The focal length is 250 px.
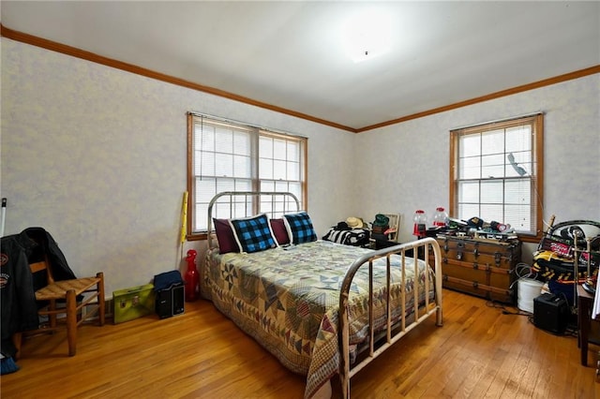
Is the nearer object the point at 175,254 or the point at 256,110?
the point at 175,254

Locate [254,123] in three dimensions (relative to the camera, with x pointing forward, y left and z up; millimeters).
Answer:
(3541, 648, 1088)

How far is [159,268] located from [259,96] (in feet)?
8.11

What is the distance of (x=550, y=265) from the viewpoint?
2.41 metres

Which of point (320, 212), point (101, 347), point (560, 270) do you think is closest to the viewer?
point (101, 347)

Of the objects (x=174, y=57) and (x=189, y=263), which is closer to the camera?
(x=174, y=57)

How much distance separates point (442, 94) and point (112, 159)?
156 inches

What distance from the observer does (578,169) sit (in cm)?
269

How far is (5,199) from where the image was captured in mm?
2037

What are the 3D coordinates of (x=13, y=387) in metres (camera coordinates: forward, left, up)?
(1.54, 1.78, -1.17)

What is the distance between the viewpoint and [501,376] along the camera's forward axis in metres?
1.64

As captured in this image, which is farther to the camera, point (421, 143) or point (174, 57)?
point (421, 143)

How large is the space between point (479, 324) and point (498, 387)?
2.98ft

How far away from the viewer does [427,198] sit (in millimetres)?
3893

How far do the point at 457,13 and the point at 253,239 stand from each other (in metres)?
2.69

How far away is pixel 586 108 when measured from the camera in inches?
104

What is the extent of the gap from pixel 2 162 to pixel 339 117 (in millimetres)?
3991

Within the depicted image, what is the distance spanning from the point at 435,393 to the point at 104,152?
335 centimetres

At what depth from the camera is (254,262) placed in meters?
2.37

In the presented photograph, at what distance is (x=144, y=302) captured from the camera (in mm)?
2516

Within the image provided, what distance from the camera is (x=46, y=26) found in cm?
203

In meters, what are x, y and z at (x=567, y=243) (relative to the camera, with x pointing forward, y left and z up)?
(2.47, -2.66, -0.44)

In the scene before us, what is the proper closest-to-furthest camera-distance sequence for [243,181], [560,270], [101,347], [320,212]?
[101,347] → [560,270] → [243,181] → [320,212]
